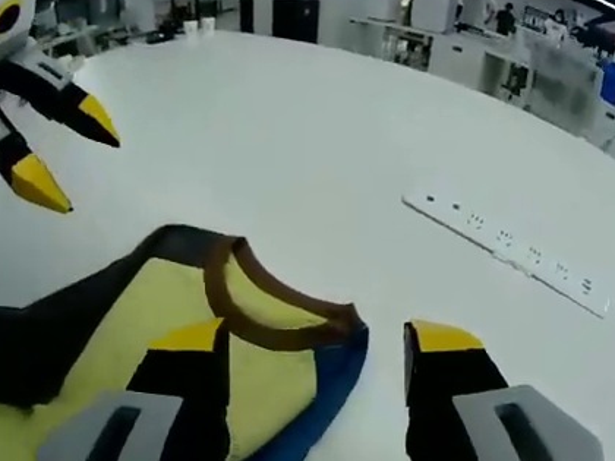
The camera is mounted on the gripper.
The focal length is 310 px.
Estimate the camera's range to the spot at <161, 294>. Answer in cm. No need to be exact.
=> 23 cm
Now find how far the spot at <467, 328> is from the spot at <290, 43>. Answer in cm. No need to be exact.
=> 113 cm
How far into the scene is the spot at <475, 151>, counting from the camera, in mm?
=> 446 mm
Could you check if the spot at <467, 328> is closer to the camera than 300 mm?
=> yes
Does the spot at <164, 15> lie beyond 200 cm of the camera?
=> yes
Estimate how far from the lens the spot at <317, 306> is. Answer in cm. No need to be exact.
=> 24 cm
